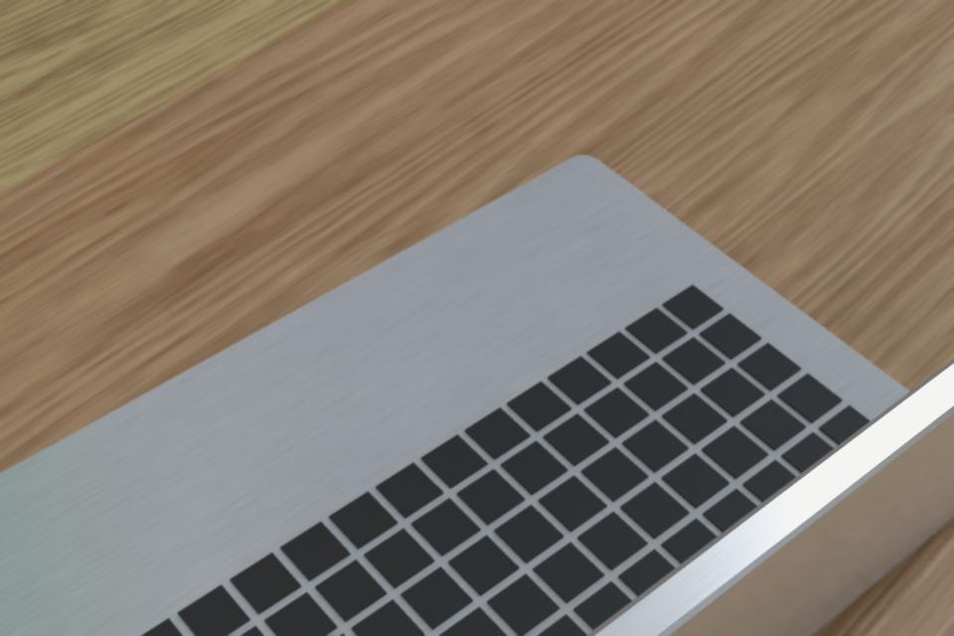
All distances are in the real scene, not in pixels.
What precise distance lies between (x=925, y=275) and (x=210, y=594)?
0.302 m

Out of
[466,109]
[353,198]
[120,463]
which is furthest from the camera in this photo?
[466,109]

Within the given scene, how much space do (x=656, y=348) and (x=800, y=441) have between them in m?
0.062

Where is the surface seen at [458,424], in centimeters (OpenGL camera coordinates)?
(-0.6, -3.7, -50.5)

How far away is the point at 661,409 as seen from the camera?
51.1 cm

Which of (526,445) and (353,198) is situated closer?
(526,445)

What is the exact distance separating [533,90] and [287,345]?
19.0cm

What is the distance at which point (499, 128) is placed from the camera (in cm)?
63.4

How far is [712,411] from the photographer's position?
1.670 ft

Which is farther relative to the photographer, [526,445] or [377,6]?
[377,6]

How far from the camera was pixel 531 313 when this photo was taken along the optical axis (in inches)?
21.32

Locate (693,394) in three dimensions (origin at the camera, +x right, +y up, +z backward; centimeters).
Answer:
(7.6, -2.7, -51.5)

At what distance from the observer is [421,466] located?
49.2cm

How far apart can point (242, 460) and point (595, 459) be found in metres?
0.118

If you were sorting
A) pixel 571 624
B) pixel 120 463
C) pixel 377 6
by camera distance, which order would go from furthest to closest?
1. pixel 377 6
2. pixel 120 463
3. pixel 571 624

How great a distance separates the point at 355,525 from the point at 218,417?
0.067 meters

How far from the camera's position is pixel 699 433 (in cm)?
50.2

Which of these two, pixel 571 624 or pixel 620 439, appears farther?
pixel 620 439

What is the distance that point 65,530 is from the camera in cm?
47.2

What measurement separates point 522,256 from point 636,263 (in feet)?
0.143

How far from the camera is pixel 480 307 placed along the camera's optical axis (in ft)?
1.783

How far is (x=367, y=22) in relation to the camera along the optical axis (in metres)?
0.686

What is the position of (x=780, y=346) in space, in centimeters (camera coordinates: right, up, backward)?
(11.0, -1.0, -53.2)
